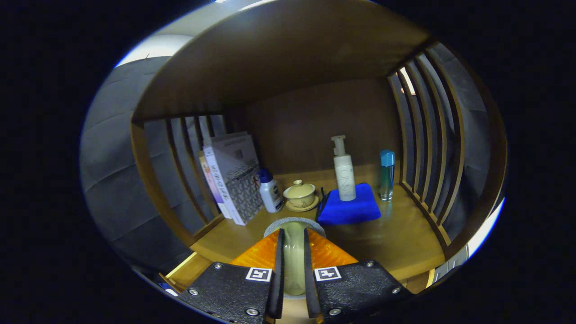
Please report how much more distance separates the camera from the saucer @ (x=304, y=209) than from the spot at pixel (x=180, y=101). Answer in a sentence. The distance from the camera to the saucer @ (x=304, y=209) minus the distance to the spot at pixel (x=180, y=101) comes out to 13.9 centimetres.
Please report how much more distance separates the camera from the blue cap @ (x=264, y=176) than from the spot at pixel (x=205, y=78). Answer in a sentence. The distance from the camera to the blue cap @ (x=264, y=176) minus the distance to the spot at pixel (x=205, y=78) comes out to 19.2 centimetres.
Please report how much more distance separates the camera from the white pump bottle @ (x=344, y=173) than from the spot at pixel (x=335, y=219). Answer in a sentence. The distance from the camera to the white pump bottle @ (x=344, y=173) minus the distance to the spot at pixel (x=335, y=219) comes out to 4.7 centimetres.
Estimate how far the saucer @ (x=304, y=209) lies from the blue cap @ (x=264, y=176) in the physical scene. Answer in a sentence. distance from the blue cap @ (x=264, y=176) to the saucer @ (x=304, y=209) is roughly 13.9 centimetres
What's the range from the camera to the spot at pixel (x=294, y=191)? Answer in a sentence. The distance from the camera to the spot at pixel (x=294, y=191) is 36.2 centimetres.
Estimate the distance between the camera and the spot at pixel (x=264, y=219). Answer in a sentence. The spot at pixel (x=264, y=219) sits 37.0 centimetres from the camera.
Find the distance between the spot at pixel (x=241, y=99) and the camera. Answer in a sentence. As far as I can tell, the spot at pixel (x=241, y=99) is 36.8 centimetres from the camera.
